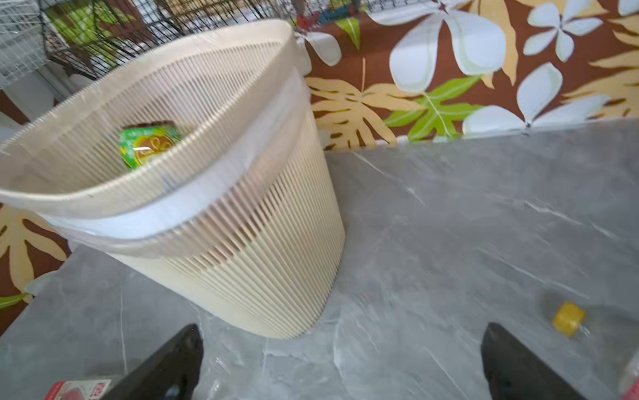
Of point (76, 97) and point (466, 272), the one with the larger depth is point (466, 272).
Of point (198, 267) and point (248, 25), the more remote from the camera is point (248, 25).
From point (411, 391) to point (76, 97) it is 469 millimeters.
